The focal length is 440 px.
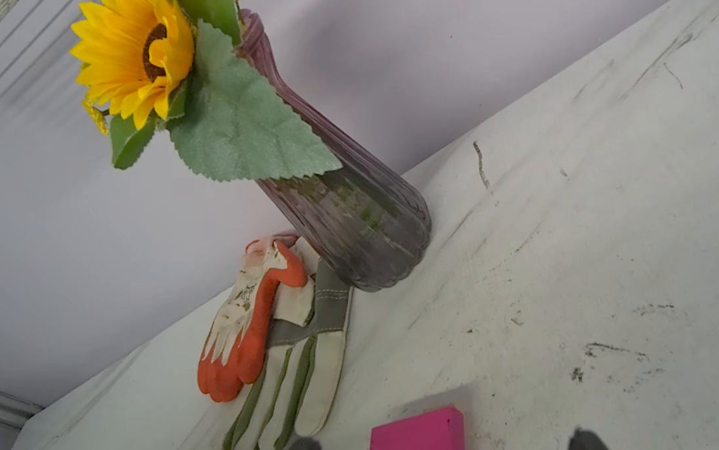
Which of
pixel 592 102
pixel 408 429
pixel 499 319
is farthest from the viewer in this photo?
pixel 592 102

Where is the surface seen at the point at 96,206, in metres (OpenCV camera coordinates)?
(-0.293, -0.023, 0.577)

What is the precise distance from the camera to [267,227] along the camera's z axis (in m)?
0.588

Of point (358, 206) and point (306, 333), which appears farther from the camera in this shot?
point (306, 333)

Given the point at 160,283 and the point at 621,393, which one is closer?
the point at 621,393

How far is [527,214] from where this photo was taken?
1.108 feet

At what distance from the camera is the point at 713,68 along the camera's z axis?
0.286m

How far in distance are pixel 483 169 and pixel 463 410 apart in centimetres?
20.5

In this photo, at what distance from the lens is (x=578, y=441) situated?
0.085 m

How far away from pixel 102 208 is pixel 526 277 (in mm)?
495

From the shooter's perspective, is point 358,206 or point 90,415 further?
point 90,415

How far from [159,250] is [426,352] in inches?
16.34

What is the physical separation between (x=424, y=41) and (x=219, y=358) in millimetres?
357

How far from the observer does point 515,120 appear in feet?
1.345

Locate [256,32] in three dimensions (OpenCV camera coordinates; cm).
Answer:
(-6.3, -11.6, 29.6)

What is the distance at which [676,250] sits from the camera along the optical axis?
0.790 ft

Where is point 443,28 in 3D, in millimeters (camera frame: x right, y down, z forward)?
(82, -177, 411)

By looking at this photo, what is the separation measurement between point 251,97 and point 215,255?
0.418 m

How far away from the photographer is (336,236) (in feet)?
1.232

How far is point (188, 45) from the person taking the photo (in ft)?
0.827

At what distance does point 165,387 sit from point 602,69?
1.893 ft

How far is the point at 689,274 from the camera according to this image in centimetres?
22.9

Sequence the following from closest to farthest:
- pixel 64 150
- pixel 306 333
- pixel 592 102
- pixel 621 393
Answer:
pixel 621 393, pixel 592 102, pixel 306 333, pixel 64 150
